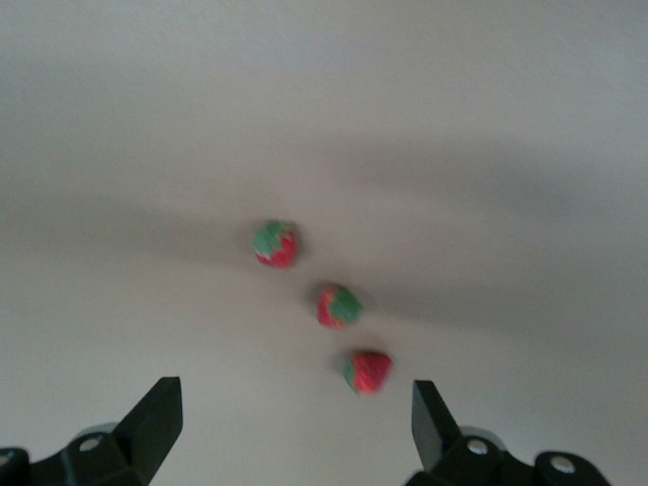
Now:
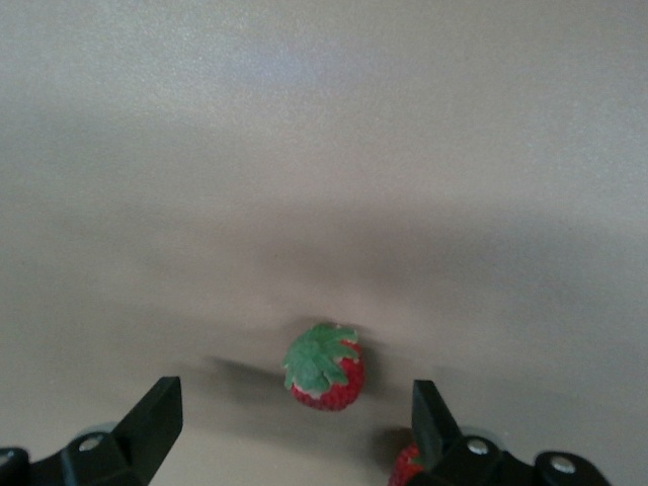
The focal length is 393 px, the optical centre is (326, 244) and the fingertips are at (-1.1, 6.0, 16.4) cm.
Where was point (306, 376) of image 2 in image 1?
[262, 247]
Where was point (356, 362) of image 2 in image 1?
[290, 240]
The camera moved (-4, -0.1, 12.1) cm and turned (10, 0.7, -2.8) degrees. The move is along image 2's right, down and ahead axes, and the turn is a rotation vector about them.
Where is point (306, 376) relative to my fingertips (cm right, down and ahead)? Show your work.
Same point in image 1: (262, 247)
Lens distortion: small
Without the rotation = (262, 247) rotated by (-10, -0.7, 2.8) degrees = (254, 313)
Disparity in y = 313 - 376 = -63 px
Pixels from centre = 313 - 244 = 69 px
Depth = (focal length * move down - pixels from centre * move ahead) / disparity = (393 * (-0.1) - 69 * 12.1) / (-63) = (-39.3 - 834.9) / (-63) = -874.2 / (-63) = 13.9 cm
Right of the camera = (x - centre x) * depth / focal length = (306 - 326) * 13.9 / 393 = -0.7 cm
Down from the camera = (y - centre y) * depth / focal length = (376 - 244) * 13.9 / 393 = 4.7 cm
Offset = (right, down, depth) - fingertips = (-0.7, 4.7, 13.9) - (-1.1, 6.0, 16.4) = (0.4, -1.3, -2.5) cm
Between the fingers? maybe
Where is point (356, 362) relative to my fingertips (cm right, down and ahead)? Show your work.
Same point in image 1: (290, 240)
Lens distortion: small
Without the rotation = (290, 240) rotated by (-10, -0.7, 2.8) degrees = (283, 307)
Disparity in x = 283 - 356 = -73 px
Pixels from centre = 283 - 326 = -43 px
Depth = (focal length * move right - pixels from centre * move ahead) / disparity = (393 * (-4) - (-43) * 12.1) / (-73) = (-1572 - (-520.3)) / (-73) = -1051.7 / (-73) = 14.4 cm
Right of the camera = (x - centre x) * depth / focal length = (356 - 326) * 14.4 / 393 = 1.1 cm
Down from the camera = (y - centre y) * depth / focal length = (362 - 244) * 14.4 / 393 = 4.3 cm
Offset = (right, down, depth) - fingertips = (1.1, 4.3, 14.4) - (-1.1, 6.0, 16.4) = (2.2, -1.7, -2.0) cm
Between the fingers? no
